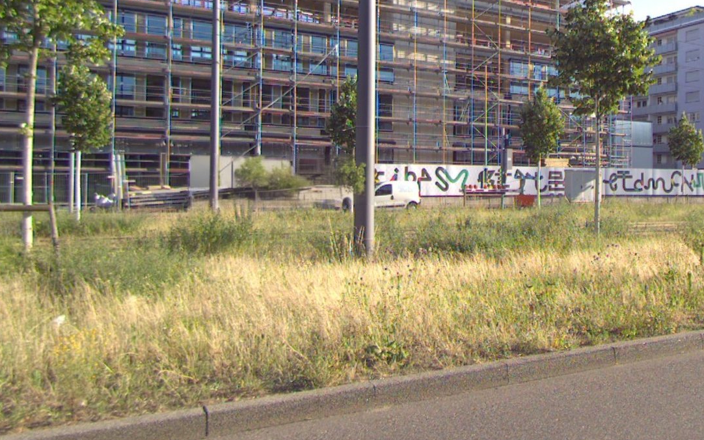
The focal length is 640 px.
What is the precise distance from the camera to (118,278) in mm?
7585

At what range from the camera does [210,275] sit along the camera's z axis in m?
8.80

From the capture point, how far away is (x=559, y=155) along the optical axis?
160 feet

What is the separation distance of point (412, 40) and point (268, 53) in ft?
38.1

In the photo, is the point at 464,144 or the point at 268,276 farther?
the point at 464,144

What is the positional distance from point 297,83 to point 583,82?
35.7 m

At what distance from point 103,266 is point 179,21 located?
1528 inches

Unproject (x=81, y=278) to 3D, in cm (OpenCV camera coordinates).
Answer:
(-290, 58, 761)

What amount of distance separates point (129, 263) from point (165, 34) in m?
36.7

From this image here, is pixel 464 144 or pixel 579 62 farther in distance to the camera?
pixel 464 144

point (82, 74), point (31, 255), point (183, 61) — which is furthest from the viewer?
point (183, 61)

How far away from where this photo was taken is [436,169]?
143 ft

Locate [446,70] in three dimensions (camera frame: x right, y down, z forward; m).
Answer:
(7.74, -11.72, 51.26)

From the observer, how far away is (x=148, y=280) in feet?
26.0

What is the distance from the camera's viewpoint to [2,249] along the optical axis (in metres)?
9.18

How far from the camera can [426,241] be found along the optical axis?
37.0 feet

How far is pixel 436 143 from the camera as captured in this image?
49.3 m

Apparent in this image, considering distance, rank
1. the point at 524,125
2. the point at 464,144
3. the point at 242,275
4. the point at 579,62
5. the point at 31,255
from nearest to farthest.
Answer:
the point at 242,275 < the point at 31,255 < the point at 579,62 < the point at 524,125 < the point at 464,144

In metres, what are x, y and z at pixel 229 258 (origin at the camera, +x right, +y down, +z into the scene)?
(-1.91, 0.57, 10.80)

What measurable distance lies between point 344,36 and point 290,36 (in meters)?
5.24

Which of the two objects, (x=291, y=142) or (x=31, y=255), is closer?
(x=31, y=255)

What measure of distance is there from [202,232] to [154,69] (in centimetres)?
3288

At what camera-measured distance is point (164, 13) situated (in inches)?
1709
